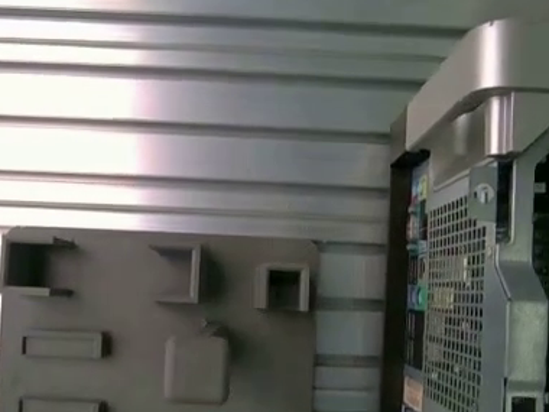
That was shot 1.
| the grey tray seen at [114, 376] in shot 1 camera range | 15.0 in |
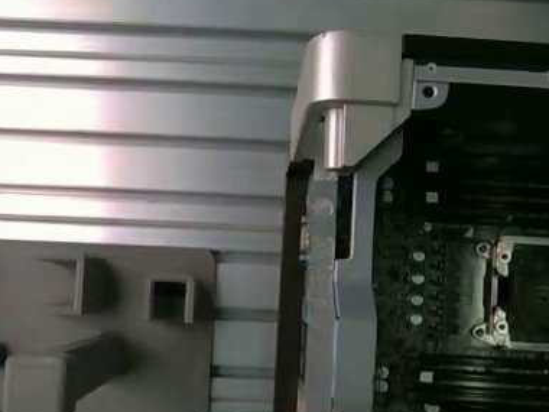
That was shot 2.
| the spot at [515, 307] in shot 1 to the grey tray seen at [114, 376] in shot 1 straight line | 10.4 in |
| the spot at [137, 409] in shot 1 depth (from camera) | 14.9 in |
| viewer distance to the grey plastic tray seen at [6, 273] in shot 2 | 15.1 in |
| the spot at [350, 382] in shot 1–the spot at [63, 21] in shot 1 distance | 13.0 in |
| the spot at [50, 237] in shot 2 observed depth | 15.6 in |
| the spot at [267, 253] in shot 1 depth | 15.7 in |
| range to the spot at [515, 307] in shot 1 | 9.3 in |
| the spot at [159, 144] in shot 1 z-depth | 16.3 in |
